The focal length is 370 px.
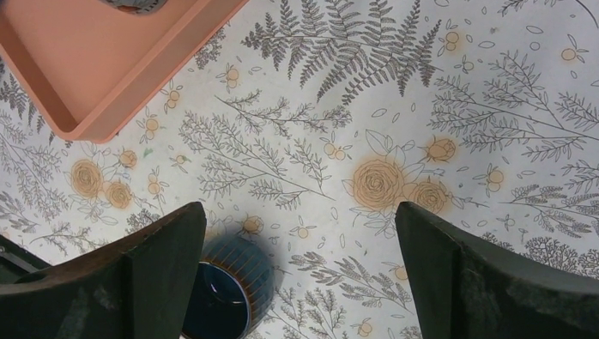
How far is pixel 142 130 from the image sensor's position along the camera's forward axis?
1.155 feet

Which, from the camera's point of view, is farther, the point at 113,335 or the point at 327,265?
the point at 327,265

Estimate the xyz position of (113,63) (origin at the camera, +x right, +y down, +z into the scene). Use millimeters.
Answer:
(-166, -95, 330)

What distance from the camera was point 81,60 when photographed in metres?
0.338

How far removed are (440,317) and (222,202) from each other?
26.2cm

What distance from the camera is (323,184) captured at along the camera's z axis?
0.314m

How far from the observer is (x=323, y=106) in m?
0.304

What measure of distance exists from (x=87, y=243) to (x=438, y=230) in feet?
1.282

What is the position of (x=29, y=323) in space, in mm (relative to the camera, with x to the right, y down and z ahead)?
(-41, 23, 56)

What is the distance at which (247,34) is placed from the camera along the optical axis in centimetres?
31.2

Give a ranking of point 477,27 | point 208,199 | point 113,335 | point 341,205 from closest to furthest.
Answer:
point 113,335 → point 477,27 → point 341,205 → point 208,199

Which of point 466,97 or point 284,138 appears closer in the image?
point 466,97

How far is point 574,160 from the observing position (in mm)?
263

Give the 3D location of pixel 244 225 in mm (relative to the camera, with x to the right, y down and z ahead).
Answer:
(-50, 51, 339)

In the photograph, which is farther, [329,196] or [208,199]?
[208,199]

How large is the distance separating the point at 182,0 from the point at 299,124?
0.142 m

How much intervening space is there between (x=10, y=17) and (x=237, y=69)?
23.3 cm

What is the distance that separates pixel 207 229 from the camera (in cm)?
35.0

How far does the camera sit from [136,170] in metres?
0.360

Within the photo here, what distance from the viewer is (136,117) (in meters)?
0.351

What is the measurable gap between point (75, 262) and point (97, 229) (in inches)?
13.26

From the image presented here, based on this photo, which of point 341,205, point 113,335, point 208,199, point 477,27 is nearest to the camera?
point 113,335

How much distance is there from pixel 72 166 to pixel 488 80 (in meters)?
0.393
